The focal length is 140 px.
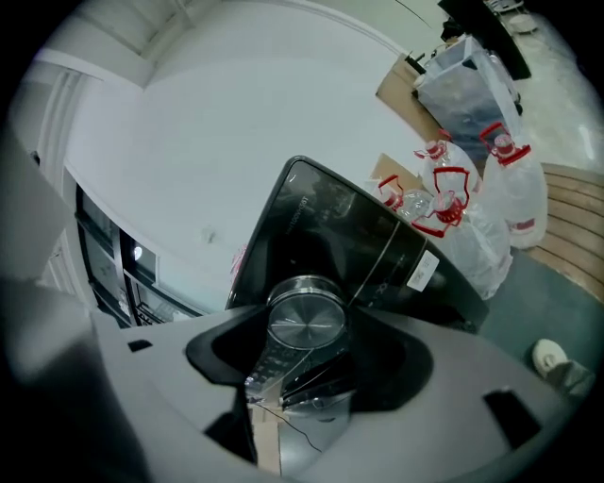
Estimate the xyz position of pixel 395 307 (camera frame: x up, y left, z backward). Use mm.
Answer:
(-66, -86, -116)

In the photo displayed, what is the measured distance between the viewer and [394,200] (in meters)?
0.48

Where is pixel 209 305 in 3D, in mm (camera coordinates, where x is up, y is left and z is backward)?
(-570, 826, -1025)

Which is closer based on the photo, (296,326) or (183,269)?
(296,326)

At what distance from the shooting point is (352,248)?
9.9 cm

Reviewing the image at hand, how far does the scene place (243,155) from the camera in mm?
699

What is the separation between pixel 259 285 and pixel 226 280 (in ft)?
3.47

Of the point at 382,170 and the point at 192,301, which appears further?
the point at 192,301

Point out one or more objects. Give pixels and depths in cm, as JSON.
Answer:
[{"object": "white sticker", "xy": [425, 271], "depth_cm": 11.0}]

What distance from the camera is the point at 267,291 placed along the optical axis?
0.340ft

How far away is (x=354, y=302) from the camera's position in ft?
0.36

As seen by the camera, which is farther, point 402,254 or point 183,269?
point 183,269

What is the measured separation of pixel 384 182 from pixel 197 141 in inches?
41.25

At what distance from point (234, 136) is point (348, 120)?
66.3cm

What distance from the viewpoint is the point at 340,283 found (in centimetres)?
10.5

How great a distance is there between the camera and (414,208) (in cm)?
50.9

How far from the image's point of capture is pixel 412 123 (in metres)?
0.68

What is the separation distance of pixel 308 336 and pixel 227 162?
0.91 m
